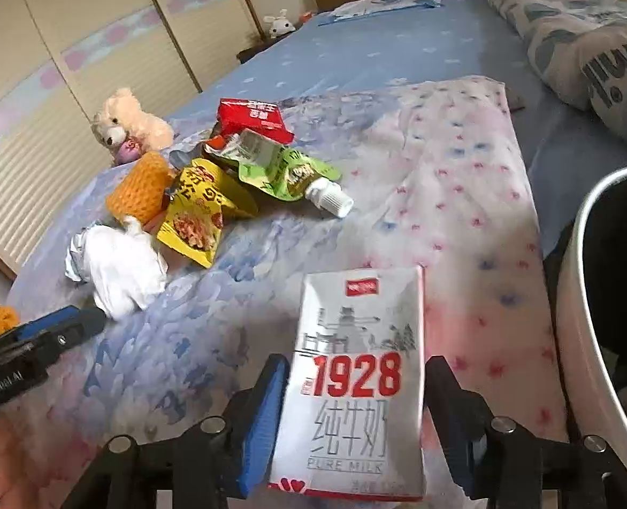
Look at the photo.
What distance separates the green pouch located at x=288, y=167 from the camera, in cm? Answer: 21.3
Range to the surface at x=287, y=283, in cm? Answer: 18.1
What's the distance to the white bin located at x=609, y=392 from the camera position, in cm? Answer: 6.3
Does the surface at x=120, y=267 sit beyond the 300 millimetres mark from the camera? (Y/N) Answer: N
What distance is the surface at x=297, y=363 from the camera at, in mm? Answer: 108
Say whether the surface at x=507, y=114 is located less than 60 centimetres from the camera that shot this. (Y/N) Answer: Y
